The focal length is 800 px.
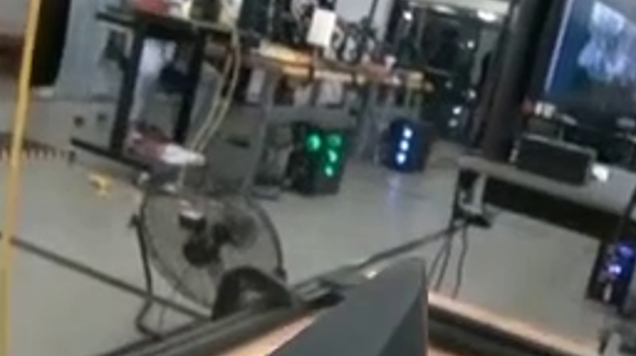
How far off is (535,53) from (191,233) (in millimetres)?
1625

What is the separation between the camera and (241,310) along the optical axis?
0.737 meters

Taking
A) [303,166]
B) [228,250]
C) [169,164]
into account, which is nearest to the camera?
[228,250]

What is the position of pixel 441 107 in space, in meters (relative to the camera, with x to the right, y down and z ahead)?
(0.750, -0.424, 4.761)

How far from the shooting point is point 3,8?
4922 mm

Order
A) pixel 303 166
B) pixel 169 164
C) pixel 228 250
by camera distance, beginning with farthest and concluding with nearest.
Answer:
pixel 303 166, pixel 169 164, pixel 228 250

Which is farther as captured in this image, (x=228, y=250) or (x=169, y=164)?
(x=169, y=164)

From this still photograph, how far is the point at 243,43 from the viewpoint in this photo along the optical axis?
3632 millimetres

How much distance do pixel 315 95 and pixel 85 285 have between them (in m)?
1.604

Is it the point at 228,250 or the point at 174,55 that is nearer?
the point at 228,250

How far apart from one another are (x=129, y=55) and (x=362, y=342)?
377.8cm

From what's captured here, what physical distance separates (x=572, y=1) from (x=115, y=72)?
126.72 inches

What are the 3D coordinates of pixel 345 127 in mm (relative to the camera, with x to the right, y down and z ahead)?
(161, -274, 4350)

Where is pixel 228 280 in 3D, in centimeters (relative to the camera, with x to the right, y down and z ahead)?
(-8.2, 9.9, 81.8)

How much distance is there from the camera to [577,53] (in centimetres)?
114.8

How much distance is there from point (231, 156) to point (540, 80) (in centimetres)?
261.3

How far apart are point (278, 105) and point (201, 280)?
4.646 feet

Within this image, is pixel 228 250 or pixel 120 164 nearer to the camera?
pixel 228 250

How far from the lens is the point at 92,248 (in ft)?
10.351

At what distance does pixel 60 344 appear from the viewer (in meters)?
2.414

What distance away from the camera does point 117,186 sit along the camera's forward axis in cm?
388.2

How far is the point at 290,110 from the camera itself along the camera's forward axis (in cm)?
383.8

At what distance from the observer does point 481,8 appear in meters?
4.686
